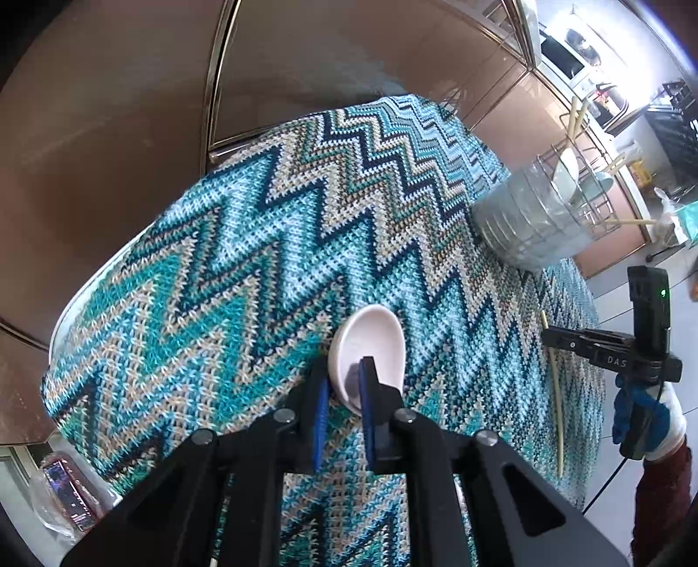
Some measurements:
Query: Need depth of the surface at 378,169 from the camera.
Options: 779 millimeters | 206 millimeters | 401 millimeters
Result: 206 millimeters
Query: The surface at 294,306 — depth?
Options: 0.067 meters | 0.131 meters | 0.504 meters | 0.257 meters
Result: 0.131 meters
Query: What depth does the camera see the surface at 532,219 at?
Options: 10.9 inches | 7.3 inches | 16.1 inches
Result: 7.3 inches
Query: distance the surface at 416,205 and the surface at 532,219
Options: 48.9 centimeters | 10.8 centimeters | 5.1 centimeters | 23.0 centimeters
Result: 10.8 centimeters
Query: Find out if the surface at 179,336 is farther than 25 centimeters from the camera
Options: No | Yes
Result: No
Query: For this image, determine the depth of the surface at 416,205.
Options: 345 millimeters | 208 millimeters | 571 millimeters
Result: 208 millimeters
